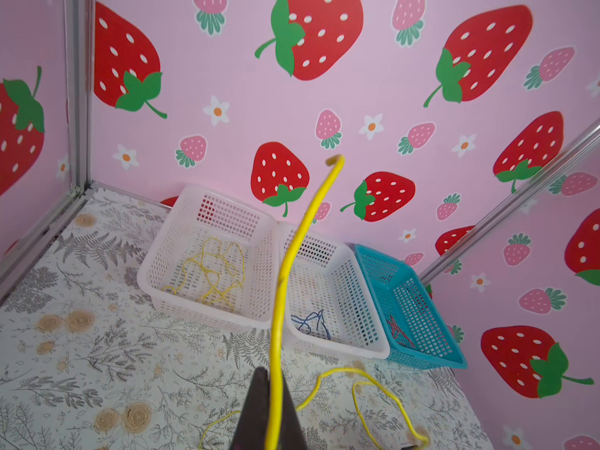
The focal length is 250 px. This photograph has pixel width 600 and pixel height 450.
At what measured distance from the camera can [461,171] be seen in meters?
0.811

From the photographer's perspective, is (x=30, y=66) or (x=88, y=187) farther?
(x=88, y=187)

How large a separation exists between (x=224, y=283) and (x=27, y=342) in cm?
35.1

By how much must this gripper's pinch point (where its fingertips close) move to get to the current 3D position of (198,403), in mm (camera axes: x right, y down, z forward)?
(-162, 229, 308)

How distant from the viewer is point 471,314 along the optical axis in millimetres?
893

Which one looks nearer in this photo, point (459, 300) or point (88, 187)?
point (88, 187)

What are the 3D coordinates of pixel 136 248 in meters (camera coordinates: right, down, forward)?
(-0.380, 0.052, 0.538)

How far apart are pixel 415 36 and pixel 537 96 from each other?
36.7 cm

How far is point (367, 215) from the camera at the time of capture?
85.4 centimetres

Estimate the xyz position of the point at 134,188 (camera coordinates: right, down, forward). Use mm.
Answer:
(-469, -96, 661)

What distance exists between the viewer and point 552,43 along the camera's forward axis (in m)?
0.649

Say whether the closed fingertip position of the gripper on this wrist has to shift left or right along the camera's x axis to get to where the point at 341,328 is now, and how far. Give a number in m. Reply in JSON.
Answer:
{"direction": "right", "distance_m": 0.120}

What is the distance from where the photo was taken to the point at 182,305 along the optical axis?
39.5cm

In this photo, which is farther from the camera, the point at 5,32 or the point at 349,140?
the point at 349,140

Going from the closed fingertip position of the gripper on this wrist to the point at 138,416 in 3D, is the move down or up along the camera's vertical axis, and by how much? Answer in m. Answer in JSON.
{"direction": "down", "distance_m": 0.218}

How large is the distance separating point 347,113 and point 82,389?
2.410 feet

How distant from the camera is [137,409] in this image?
35.0cm

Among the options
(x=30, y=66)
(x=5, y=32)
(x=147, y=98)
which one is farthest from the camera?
(x=147, y=98)

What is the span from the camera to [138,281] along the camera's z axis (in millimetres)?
385

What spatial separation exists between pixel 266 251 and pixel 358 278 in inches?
10.94

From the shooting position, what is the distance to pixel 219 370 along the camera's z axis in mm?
455

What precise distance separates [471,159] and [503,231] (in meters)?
0.275

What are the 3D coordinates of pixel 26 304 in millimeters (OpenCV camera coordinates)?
(-454, 123, 359)

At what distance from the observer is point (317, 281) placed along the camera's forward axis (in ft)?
2.573

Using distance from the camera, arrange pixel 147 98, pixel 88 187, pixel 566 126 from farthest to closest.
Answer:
pixel 566 126 > pixel 88 187 > pixel 147 98

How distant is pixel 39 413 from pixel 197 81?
61.6 cm

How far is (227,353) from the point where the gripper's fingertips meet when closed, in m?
0.459
